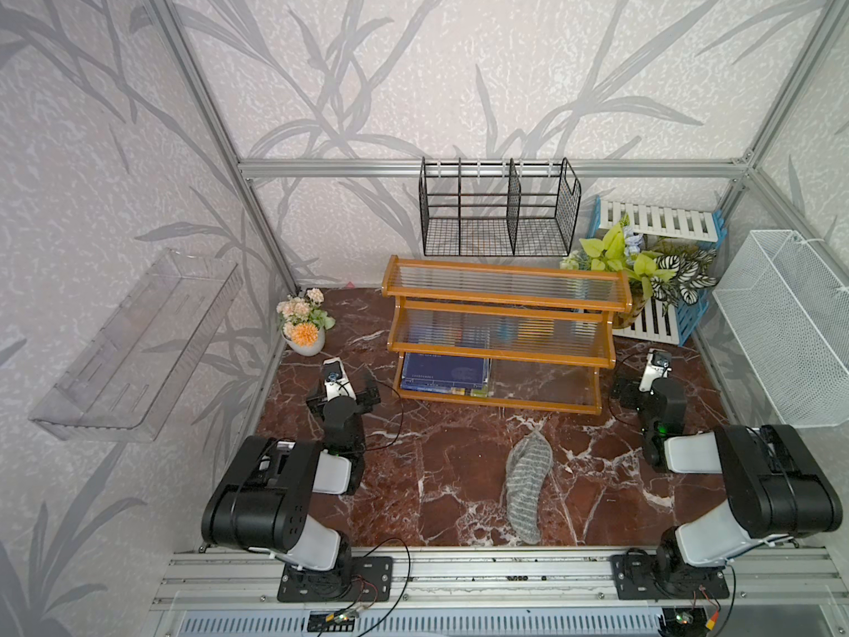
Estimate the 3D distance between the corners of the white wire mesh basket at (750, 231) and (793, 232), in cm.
9.7
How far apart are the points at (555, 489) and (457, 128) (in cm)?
81.4
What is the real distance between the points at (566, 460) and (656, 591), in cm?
27.2
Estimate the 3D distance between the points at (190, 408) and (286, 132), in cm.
62.5
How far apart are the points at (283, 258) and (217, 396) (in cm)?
42.7
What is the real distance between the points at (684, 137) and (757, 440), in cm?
70.7
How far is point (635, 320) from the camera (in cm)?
112.7
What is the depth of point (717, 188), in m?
1.029
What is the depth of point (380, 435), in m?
0.935
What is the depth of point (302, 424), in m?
0.955
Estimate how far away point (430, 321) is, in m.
1.108
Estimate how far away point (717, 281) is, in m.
0.912
